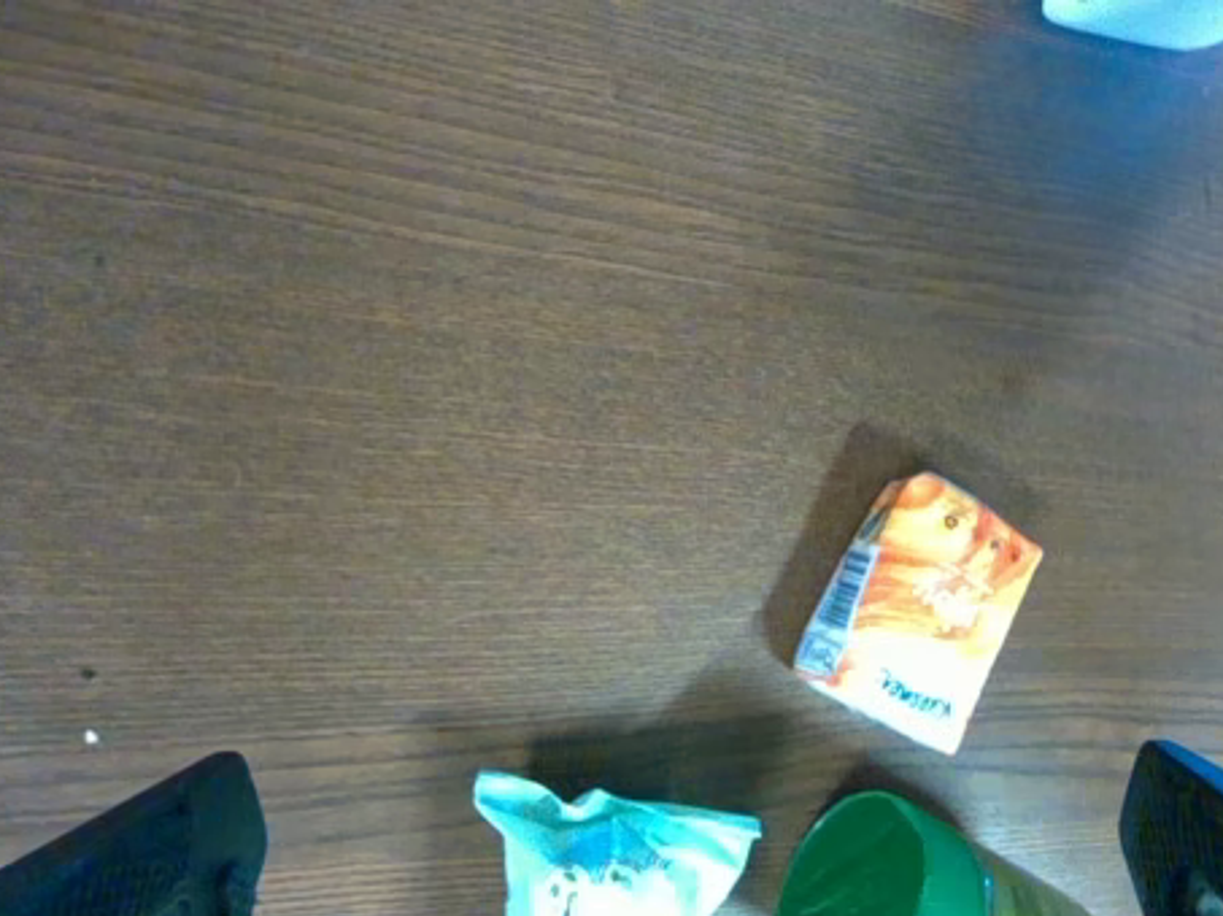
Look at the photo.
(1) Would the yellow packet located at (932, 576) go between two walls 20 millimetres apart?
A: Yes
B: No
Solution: B
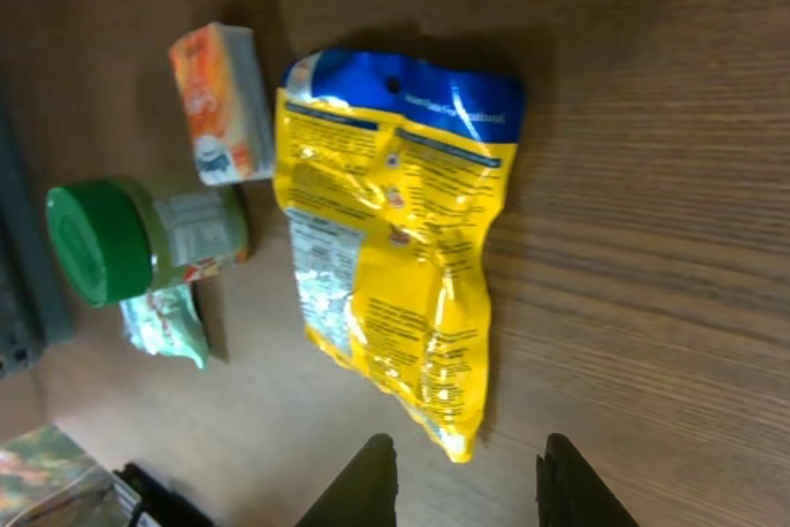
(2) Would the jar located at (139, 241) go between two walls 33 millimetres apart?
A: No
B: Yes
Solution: A
